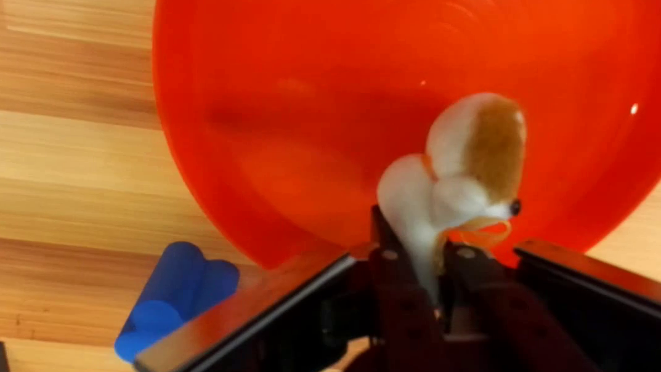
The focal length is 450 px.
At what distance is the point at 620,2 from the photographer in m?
0.161

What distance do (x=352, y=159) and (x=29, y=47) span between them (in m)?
0.125

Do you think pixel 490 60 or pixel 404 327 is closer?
pixel 404 327

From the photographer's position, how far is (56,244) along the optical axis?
199mm

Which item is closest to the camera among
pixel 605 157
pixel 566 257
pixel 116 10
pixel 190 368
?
pixel 190 368

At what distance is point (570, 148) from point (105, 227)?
0.650ft

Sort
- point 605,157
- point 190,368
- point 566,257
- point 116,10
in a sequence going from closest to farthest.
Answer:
point 190,368
point 566,257
point 116,10
point 605,157

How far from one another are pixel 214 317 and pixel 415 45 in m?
0.119

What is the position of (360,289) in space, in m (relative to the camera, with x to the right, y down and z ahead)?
(0.008, 0.028, 0.121)

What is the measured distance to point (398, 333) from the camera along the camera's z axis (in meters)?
0.088

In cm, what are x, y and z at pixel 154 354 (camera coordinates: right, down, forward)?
(-3.4, 3.3, 8.8)

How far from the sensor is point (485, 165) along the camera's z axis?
0.131 m

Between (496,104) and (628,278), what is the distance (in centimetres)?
5.7

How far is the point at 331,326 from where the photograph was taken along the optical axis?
0.399 ft

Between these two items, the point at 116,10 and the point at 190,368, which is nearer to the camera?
the point at 190,368

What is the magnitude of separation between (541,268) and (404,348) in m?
0.055

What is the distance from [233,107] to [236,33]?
2.7 cm

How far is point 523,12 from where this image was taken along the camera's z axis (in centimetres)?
16.2

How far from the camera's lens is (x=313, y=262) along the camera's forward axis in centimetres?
12.1

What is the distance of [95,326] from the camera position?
0.219m

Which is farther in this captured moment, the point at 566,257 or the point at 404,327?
the point at 566,257

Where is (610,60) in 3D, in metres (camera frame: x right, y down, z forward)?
(0.105, -0.047, 0.170)

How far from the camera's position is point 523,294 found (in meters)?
0.101
